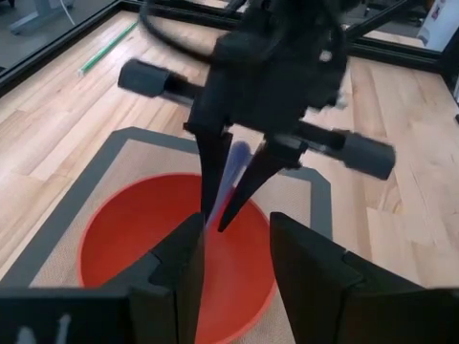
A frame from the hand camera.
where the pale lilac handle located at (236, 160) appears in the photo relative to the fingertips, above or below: above
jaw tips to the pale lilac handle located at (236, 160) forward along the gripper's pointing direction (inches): 6.0
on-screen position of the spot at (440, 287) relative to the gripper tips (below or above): below
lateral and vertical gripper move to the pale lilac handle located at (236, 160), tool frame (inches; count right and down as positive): (0.4, 0.9)
